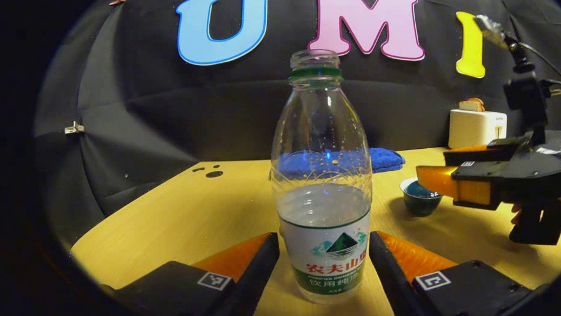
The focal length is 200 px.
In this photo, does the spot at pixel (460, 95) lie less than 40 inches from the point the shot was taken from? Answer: yes
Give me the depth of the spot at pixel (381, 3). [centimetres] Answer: 33.8 centimetres
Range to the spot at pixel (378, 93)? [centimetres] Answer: 48.7 centimetres
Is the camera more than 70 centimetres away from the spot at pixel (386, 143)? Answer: no
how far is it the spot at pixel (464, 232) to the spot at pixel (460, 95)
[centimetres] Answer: 58.7 centimetres
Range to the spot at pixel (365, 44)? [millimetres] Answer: 412 millimetres
